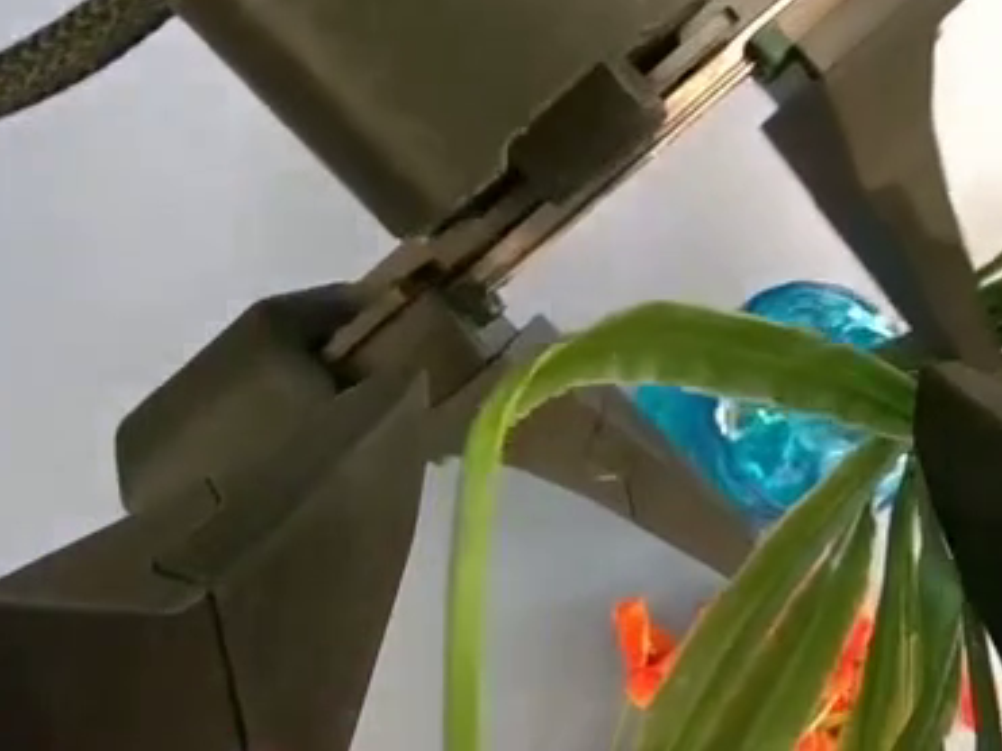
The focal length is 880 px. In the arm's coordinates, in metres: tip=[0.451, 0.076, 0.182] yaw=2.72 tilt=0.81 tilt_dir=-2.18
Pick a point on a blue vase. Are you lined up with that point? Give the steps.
Blue vase: at (762, 447)
Going straight down, the gripper lands at: (530, 562)
Offset right in the picture ≈ 0.051 m
Offset up in the picture ≈ 0.022 m
Picture right, in the arm's axes = (cos(yaw), sin(yaw)) = (cos(2.72), sin(2.72)) = (-0.912, 0.409)
Picture up, in the arm's axes = (-sin(yaw), cos(yaw)) = (-0.409, -0.912)
Move = offset right × picture right + offset up × picture up = 0.051 × (-0.912, 0.409) + 0.022 × (-0.409, -0.912) = (-0.056, 0.001) m
Goal = tip + move = (0.451, 0.076) + (-0.056, 0.001) = (0.395, 0.077) m
Length of the move = √((-0.056)² + 0.001²) = 0.056 m
Lined up (within 0.02 m)? 0.056 ≥ 0.02, so no
